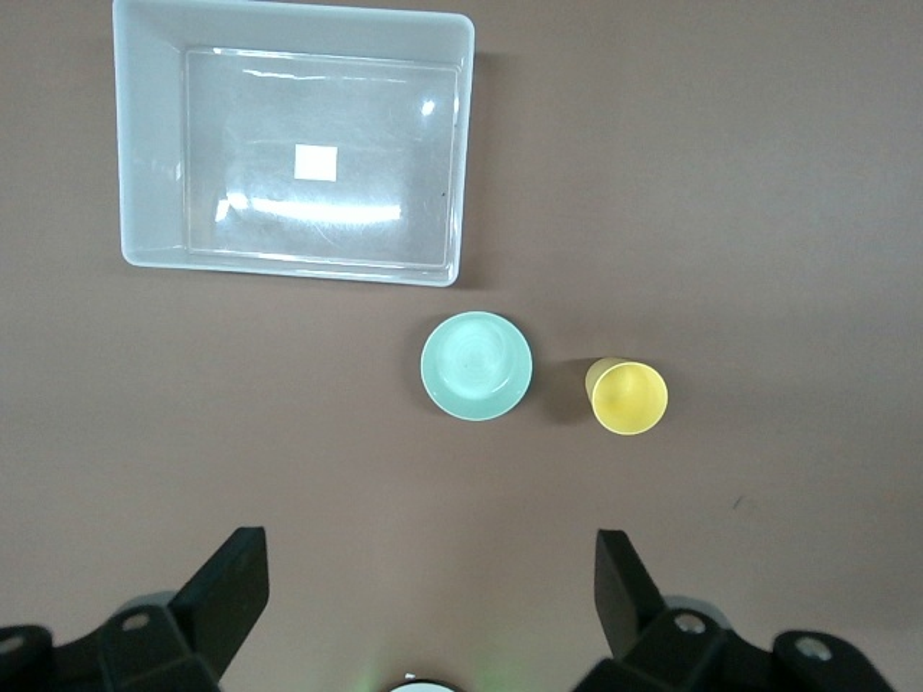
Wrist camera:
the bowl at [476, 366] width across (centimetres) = 12.5
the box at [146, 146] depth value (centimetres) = 53.9
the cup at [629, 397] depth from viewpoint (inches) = 23.6
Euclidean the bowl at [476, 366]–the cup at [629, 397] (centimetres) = 17.1
